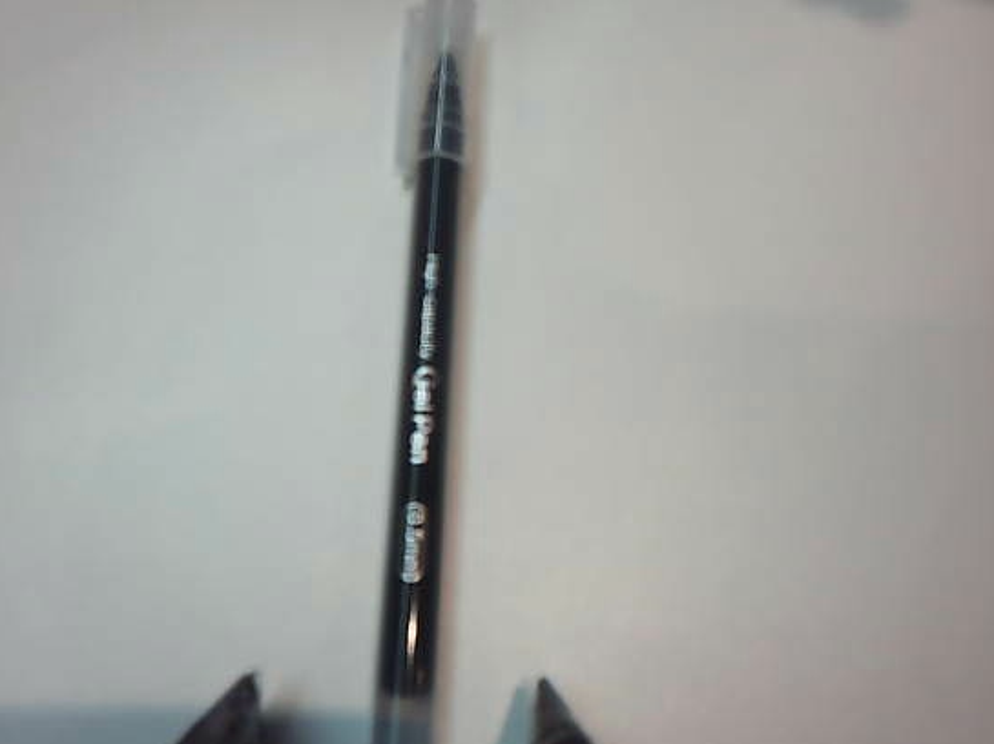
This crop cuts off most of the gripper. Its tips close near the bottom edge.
1. How far to the left or right of where the gripper is pointing is the pen seen at 425,380? Reply in plain English.
About 0.002 m to the right, I think.
2. Guess how far the pen seen at 425,380 is from the lens. Reply in plain English.
0.123 m from the camera.
